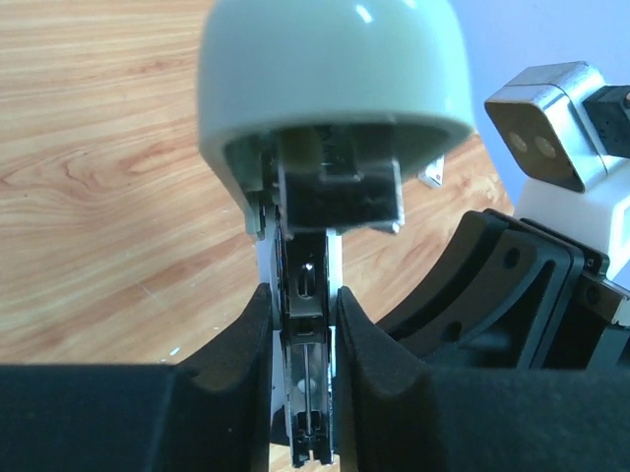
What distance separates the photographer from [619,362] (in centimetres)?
15.0

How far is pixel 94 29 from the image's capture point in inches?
13.91

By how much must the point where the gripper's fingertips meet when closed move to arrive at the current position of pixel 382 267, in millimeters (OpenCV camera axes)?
(79, 16, 334)

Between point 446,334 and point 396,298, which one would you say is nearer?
point 446,334

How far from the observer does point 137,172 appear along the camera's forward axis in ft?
1.13

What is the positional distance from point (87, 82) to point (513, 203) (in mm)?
631

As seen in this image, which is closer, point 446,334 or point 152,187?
point 446,334

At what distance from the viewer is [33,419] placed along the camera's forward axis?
31 mm

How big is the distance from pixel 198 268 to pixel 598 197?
28.9 cm

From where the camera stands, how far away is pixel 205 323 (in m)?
0.35

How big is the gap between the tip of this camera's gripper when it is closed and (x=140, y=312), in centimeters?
21.6

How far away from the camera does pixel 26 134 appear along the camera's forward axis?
0.30 metres

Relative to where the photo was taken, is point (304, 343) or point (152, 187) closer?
point (304, 343)

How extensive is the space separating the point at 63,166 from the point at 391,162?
29.8cm

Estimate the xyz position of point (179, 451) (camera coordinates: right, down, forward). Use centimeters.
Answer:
(-1.5, 2.4, 4.6)

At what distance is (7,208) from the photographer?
284mm

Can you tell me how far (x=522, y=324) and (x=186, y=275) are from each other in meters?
0.27

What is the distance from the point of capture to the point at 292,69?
0.279ft

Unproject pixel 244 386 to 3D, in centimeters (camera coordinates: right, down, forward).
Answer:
(-1.3, 2.7, 7.6)

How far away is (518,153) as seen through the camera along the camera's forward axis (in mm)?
174

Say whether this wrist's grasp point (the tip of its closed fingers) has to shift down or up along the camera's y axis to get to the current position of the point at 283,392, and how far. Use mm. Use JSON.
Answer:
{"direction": "down", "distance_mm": 30}

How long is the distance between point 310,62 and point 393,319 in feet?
0.40

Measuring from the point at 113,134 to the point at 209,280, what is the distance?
142mm

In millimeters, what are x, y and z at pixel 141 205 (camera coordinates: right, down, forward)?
(-140, -25, 340)

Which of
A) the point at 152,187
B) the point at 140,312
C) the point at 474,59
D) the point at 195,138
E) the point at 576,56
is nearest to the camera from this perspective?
the point at 140,312

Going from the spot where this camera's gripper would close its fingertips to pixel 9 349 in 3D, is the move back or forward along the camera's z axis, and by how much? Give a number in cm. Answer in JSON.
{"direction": "forward", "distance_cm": 11.6}

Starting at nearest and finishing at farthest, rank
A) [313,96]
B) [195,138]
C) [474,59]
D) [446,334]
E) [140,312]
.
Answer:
[313,96]
[446,334]
[140,312]
[195,138]
[474,59]
